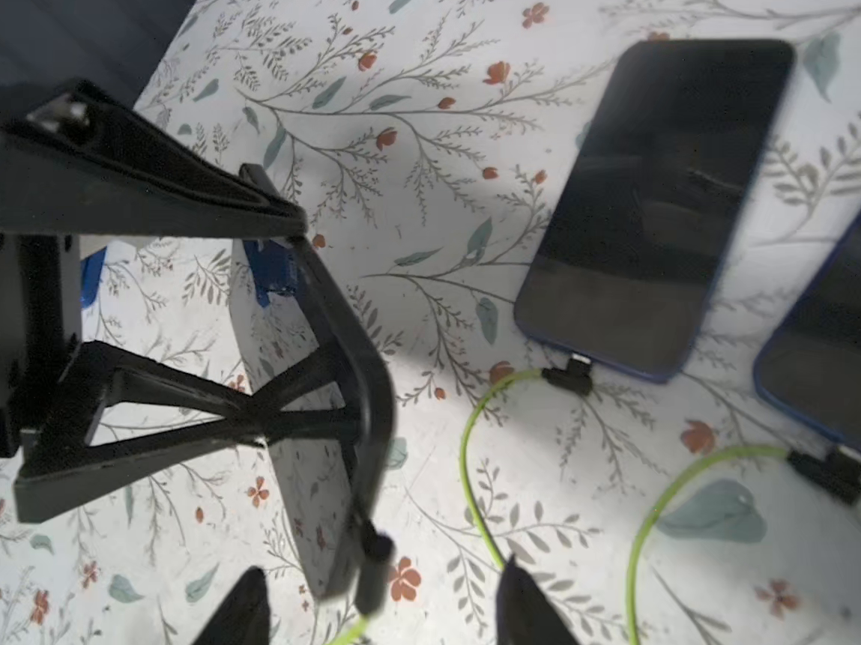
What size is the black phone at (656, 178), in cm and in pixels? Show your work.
True size ≈ 14.9 cm
Opposite edges: (591, 357), (707, 40)
Size in the image = sqrt((707 - 591)^2 + (357 - 40)^2) = 338 px
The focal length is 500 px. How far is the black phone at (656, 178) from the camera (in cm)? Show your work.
Depth = focal length * true size / size in the image = 500 * 14.9 / 338 = 22.0 cm
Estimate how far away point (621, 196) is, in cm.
22.6
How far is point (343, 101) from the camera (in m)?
0.355
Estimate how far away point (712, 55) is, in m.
0.227
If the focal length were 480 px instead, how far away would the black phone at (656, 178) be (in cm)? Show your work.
Depth = focal length * true size / size in the image = 480 * 14.9 / 338 = 21.2 cm
